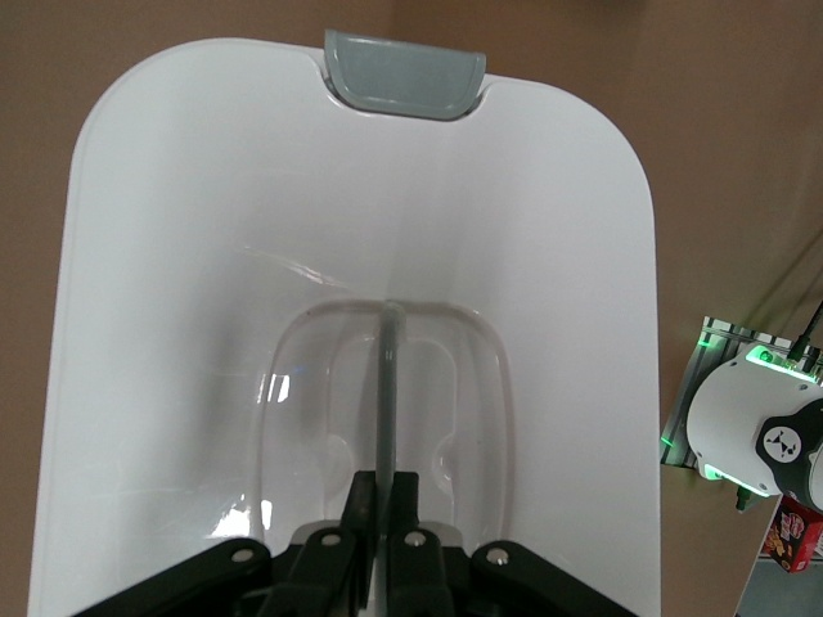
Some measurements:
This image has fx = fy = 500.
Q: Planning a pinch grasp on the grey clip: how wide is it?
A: 2.4 cm
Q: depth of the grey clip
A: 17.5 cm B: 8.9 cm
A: A
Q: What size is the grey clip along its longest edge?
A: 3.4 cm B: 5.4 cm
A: B
